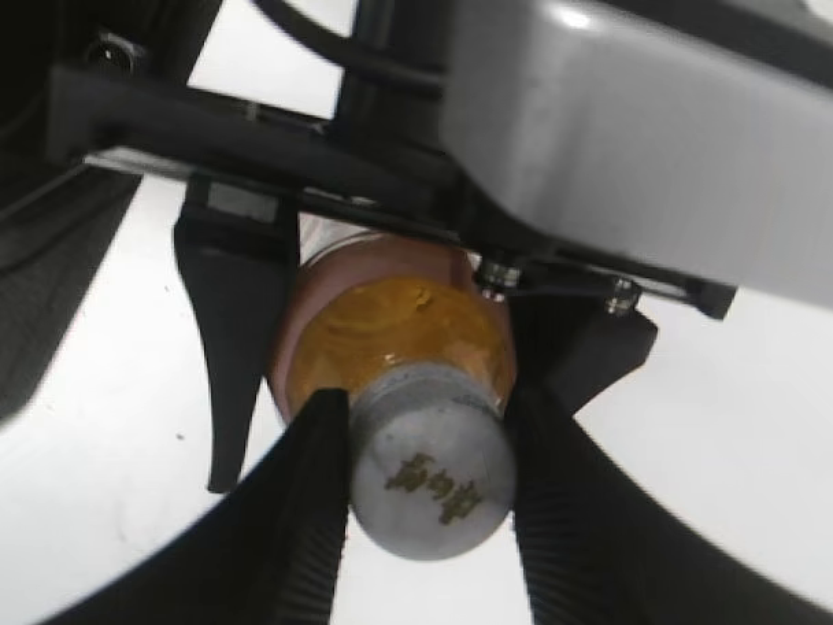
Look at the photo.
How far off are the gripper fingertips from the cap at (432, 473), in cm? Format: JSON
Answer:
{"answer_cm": 1.5}
